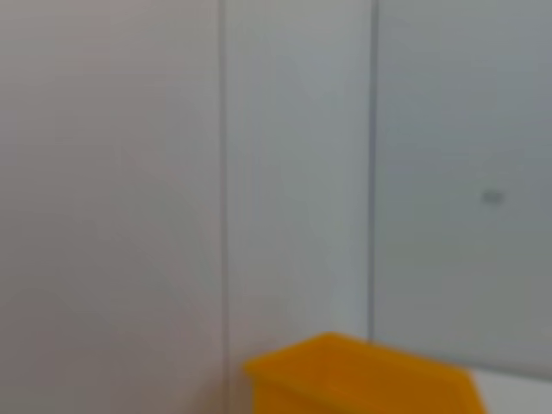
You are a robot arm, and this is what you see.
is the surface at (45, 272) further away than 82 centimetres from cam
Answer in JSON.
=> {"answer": false}
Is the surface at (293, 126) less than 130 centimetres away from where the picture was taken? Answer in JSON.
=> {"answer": true}
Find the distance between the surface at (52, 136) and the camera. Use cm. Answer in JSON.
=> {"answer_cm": 42.1}
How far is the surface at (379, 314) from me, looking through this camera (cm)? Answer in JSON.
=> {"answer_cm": 91.8}
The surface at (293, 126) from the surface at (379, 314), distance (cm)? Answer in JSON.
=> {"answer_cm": 39.0}
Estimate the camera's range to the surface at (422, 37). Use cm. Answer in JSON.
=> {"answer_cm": 84.7}
